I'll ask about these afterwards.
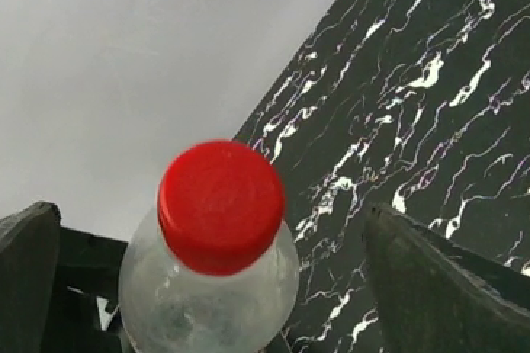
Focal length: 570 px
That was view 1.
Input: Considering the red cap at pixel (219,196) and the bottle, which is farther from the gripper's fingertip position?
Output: The bottle.
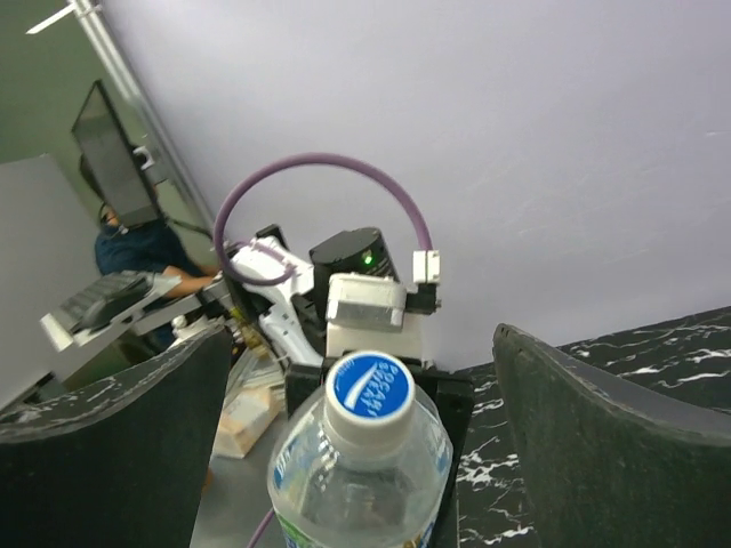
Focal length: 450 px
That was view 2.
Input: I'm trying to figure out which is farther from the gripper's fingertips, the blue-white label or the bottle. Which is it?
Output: The bottle.
